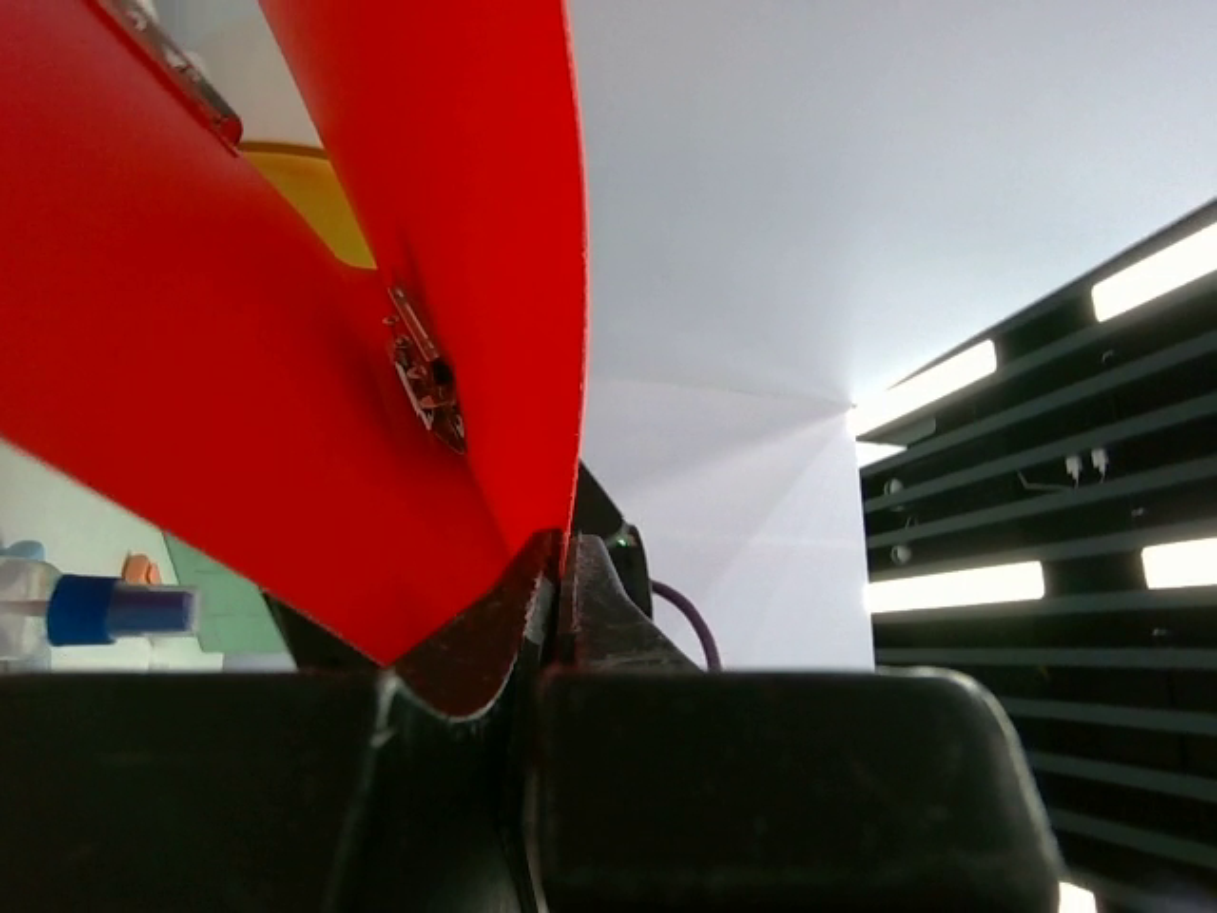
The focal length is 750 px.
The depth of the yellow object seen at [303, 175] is 37.5 cm.
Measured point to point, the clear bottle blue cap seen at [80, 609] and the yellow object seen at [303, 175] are 24.1 cm apart.
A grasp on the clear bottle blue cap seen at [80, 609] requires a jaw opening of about 1.7 cm.
